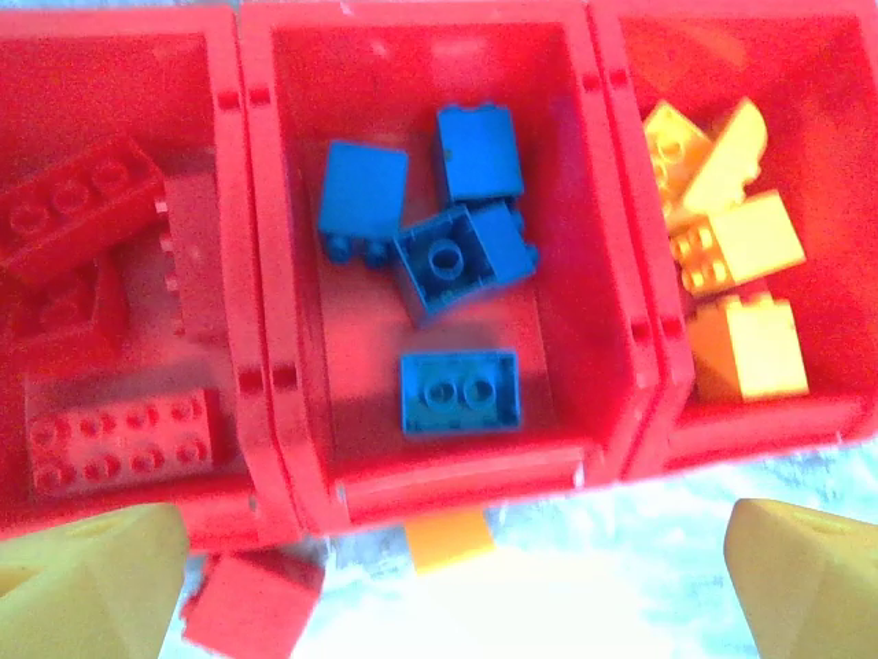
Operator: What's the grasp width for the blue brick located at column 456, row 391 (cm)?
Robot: Something like 3.3 centimetres.
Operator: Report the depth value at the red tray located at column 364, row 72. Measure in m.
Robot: That's 0.200 metres.
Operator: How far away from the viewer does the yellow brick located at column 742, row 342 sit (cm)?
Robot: Somewhere near 22.6 centimetres.
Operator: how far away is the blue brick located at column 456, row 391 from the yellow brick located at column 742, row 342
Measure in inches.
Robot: Around 4.9 inches, point to point.
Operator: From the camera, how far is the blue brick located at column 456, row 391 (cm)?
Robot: Roughly 21.6 centimetres.
